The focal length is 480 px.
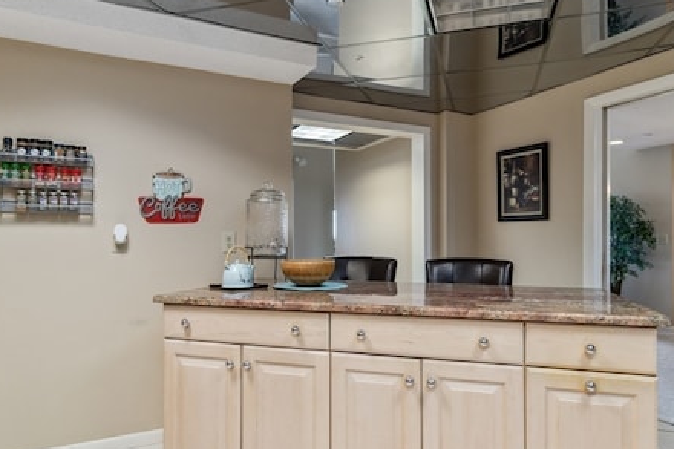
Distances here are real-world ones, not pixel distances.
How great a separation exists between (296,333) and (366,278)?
111 cm

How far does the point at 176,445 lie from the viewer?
2.01 metres

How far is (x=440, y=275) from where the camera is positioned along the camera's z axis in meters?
2.74

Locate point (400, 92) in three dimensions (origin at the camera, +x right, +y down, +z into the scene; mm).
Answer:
(517, -1055, 3953)

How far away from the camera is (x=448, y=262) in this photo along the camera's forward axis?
9.08 ft

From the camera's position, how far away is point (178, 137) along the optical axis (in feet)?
9.37

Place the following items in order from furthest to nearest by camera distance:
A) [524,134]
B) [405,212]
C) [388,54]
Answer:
[405,212] > [524,134] > [388,54]

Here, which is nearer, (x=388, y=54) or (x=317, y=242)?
(x=388, y=54)

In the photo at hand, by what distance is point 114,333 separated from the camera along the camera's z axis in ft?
8.71

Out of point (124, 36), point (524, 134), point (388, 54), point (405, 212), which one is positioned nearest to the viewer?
point (124, 36)

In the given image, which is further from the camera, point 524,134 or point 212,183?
point 524,134

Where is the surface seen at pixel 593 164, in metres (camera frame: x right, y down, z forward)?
(1.80, -0.41, 3.37)

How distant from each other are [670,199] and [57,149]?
265 inches

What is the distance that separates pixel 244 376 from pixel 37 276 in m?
1.36

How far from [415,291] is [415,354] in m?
0.48

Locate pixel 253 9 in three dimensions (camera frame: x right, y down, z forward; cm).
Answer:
(-46, -117, 274)

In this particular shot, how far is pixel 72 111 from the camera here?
262cm

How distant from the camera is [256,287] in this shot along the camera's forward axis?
2.33 metres

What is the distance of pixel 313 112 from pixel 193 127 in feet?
3.75

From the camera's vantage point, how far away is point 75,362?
256 cm

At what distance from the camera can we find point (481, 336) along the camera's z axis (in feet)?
5.21

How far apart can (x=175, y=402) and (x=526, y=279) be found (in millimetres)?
2905

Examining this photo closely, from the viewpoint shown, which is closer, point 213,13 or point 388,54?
point 213,13
